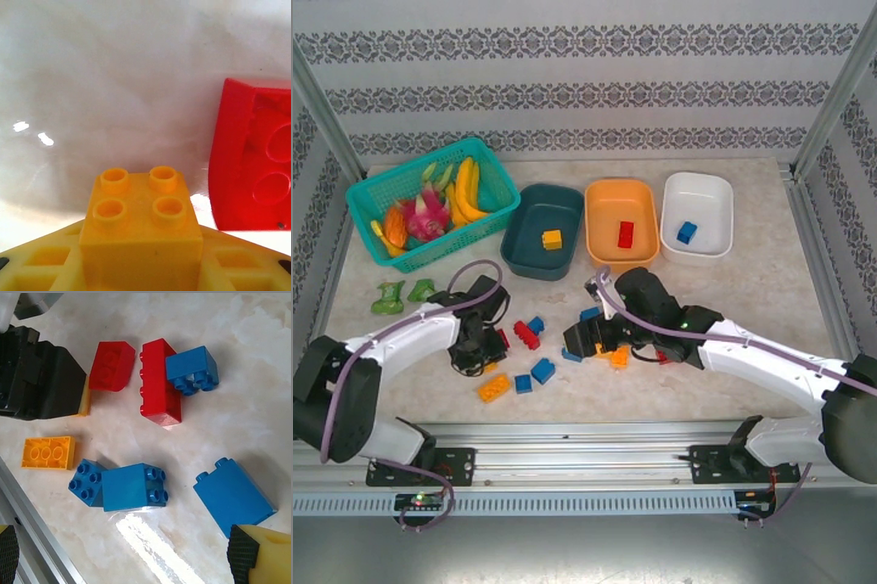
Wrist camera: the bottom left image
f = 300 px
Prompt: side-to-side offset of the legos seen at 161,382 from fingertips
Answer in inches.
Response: Roughly 1.2 inches right for the legos seen at 161,382.

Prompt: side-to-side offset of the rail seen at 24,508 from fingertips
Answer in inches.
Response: Roughly 4.2 inches left for the rail seen at 24,508.

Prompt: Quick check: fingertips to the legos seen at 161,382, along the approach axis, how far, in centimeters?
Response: The legos seen at 161,382: 15.1 centimeters.

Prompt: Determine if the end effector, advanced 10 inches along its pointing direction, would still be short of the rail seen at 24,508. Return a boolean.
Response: False

